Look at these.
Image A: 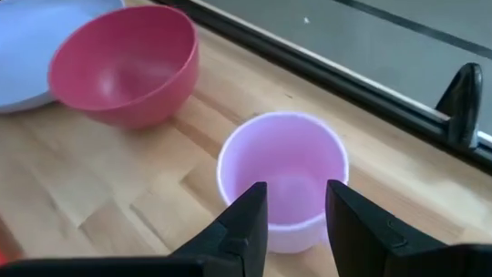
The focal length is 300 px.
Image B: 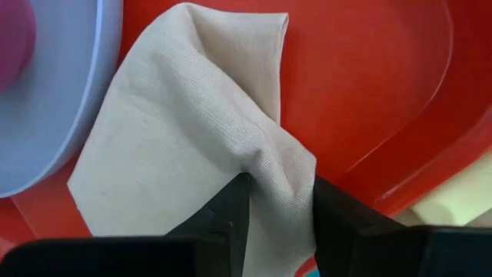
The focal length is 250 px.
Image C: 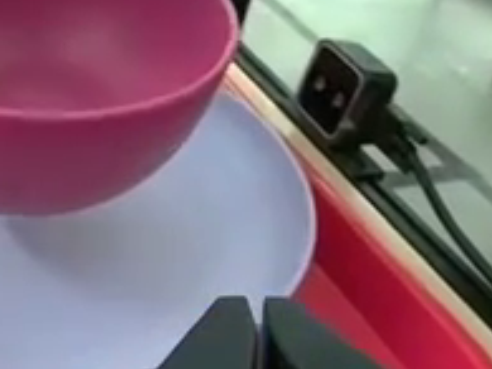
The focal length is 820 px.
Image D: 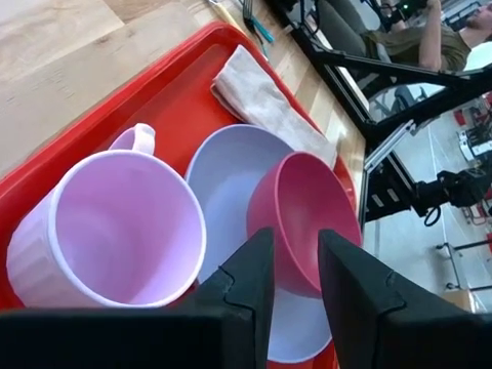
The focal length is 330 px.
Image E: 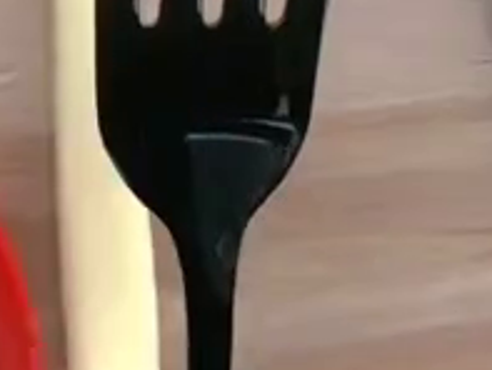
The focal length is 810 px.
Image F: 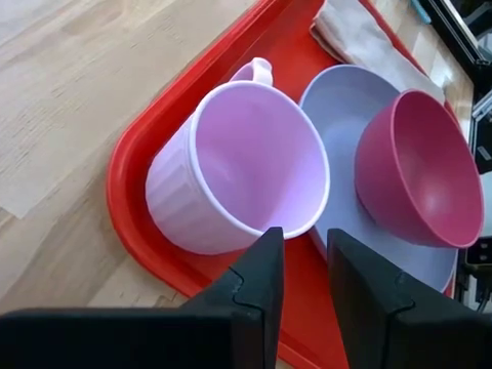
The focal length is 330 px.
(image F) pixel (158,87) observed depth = 26.0 centimetres
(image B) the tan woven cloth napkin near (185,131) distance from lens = 12.8 centimetres
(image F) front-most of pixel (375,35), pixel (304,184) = pixel (304,184)
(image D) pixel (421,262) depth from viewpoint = 344.9 centimetres
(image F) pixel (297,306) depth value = 26.5 centimetres
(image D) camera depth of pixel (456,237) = 427.4 centimetres
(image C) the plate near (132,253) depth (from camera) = 34.3 centimetres
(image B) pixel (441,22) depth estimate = 10.5 centimetres
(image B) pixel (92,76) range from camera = 12.5 centimetres
